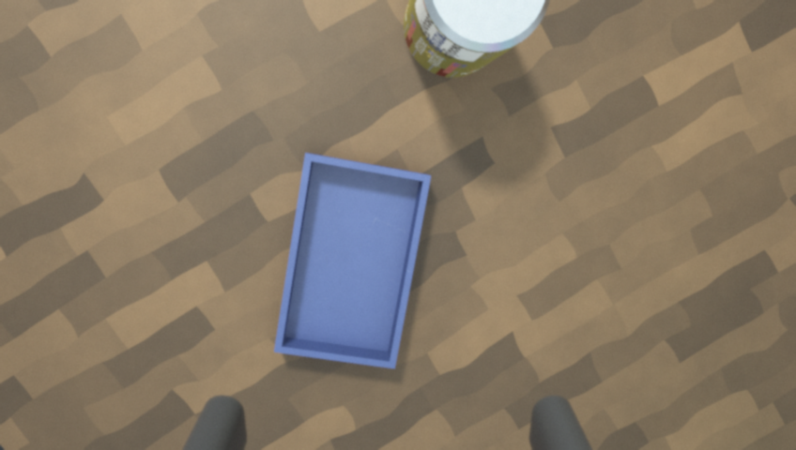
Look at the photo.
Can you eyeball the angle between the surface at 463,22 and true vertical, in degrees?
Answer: 90
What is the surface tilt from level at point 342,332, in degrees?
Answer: 0
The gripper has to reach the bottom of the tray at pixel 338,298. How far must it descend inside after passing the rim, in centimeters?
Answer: 2.1
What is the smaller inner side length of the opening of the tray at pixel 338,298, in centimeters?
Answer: 8.2
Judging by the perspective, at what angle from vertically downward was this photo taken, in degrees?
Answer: 9
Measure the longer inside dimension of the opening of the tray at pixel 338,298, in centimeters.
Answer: 14.0
